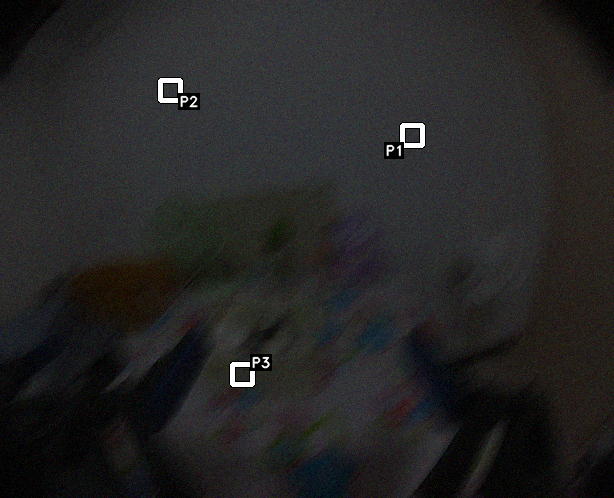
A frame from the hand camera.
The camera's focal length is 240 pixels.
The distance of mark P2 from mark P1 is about 0.872 m.
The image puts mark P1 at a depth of 0.649 m.
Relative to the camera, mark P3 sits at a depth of 0.315 m.
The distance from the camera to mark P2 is 0.579 m.
